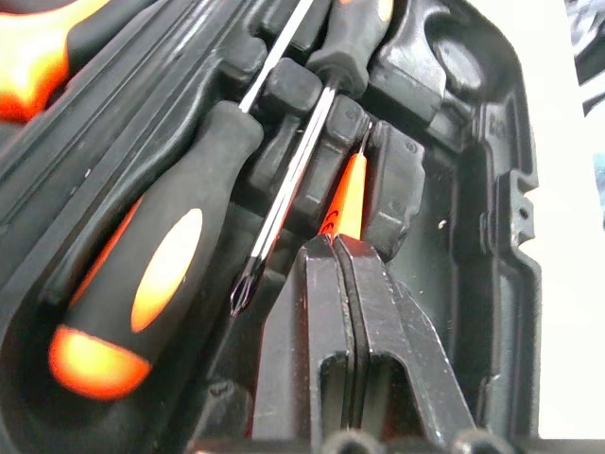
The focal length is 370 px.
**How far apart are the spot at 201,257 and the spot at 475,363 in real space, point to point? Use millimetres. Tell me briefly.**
~98 mm

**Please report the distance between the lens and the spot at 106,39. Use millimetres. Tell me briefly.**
Close to 99 mm.

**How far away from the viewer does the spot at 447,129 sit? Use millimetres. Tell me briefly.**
Approximately 172 mm.

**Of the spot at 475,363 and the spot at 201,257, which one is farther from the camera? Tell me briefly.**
The spot at 475,363 is farther.

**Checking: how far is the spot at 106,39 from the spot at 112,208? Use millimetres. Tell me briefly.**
Close to 49 mm.

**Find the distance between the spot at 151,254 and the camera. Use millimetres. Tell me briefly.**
Approximately 83 mm.

